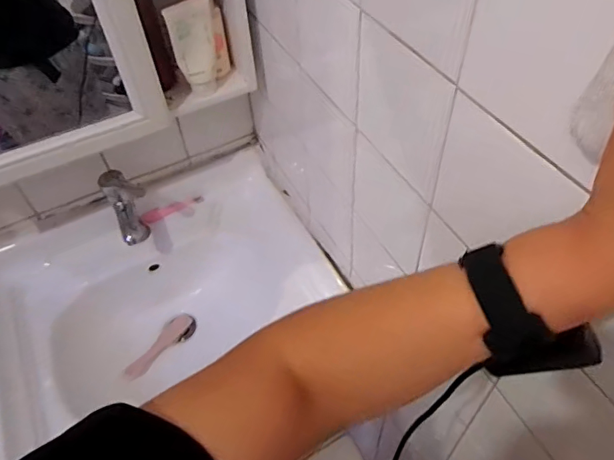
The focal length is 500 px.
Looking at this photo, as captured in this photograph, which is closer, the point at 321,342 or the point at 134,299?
the point at 321,342

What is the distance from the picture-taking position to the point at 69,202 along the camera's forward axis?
1016mm

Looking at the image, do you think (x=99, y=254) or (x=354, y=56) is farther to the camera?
(x=99, y=254)

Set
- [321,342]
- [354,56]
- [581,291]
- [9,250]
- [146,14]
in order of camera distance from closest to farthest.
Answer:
[581,291] < [321,342] < [354,56] < [146,14] < [9,250]

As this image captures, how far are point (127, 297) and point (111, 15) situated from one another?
59.5 cm

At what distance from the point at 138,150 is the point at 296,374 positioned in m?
0.796

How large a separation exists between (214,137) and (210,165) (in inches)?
2.54

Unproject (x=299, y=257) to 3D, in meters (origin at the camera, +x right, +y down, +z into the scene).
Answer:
(-0.017, 0.063, 1.137)

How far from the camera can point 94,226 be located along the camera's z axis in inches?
40.16

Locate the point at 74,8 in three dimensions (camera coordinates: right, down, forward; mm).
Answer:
(-669, -639, 1415)

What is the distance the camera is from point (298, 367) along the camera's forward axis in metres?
0.328

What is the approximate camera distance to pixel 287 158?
39.50 inches

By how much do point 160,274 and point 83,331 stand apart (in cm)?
18.9

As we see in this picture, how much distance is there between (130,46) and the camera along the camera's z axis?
0.698 meters

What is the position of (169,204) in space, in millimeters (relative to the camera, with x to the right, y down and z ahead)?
(-301, -56, 1081)

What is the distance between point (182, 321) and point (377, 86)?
759mm

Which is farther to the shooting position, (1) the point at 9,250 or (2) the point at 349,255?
(1) the point at 9,250

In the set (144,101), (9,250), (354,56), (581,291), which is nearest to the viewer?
(581,291)

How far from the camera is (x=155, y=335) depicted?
3.567 feet

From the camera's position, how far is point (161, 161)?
104.6 centimetres

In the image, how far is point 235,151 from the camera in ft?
3.629

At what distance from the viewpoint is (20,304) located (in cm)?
98.6

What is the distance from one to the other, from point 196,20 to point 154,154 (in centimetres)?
33.6
